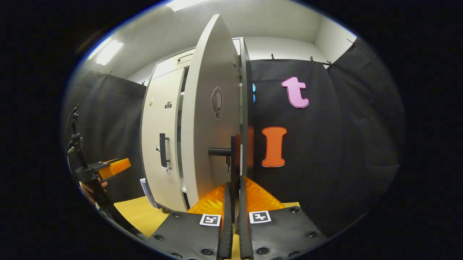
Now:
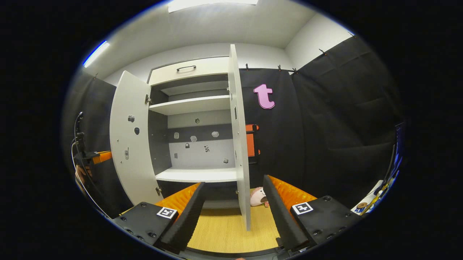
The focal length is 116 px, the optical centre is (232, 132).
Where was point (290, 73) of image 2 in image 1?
[325, 66]
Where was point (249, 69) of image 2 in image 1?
[275, 60]
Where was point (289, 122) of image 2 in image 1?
[326, 128]
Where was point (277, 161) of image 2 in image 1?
[304, 177]
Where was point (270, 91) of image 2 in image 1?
[303, 85]
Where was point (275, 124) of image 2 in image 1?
[308, 129]
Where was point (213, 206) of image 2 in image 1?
hidden
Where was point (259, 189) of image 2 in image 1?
hidden
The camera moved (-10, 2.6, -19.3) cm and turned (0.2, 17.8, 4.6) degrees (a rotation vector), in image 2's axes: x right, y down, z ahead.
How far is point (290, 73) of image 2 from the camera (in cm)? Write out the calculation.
Match in image 1: (325, 66)
Lens distortion: too large to triangulate
Depth by eye ≈ 102.0 cm
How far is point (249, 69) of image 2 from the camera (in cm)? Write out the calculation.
Match in image 1: (275, 60)
Lens distortion: too large to triangulate
Depth by eye ≈ 97.4 cm
